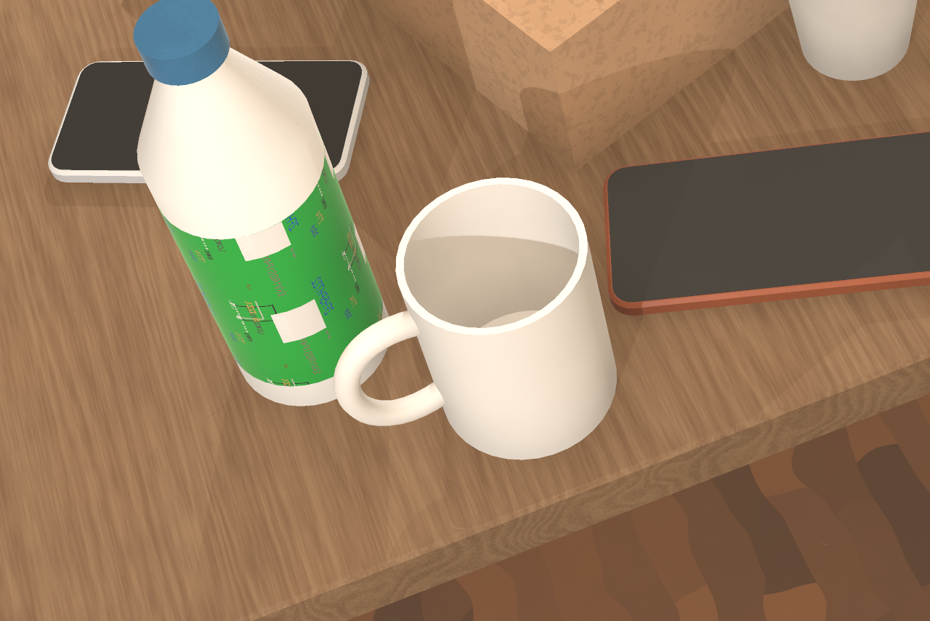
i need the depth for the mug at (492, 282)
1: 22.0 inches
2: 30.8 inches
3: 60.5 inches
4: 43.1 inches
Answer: 2
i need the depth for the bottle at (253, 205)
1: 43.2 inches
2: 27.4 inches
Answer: 2
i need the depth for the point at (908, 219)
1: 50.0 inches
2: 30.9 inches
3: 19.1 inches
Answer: 2
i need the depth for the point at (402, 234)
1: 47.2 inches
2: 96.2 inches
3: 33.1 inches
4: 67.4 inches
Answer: 3
